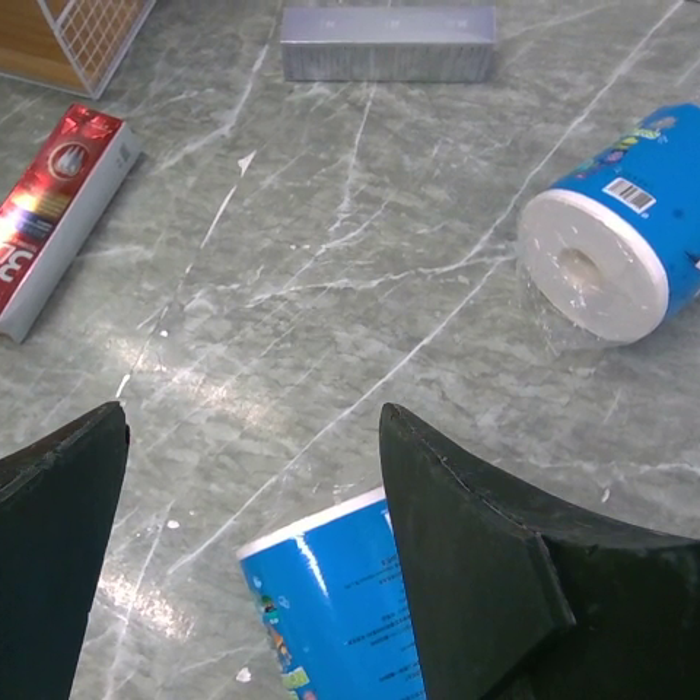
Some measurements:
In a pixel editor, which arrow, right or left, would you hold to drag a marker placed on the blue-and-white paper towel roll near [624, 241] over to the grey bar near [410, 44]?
left
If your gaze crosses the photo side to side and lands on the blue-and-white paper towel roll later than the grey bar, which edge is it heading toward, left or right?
right
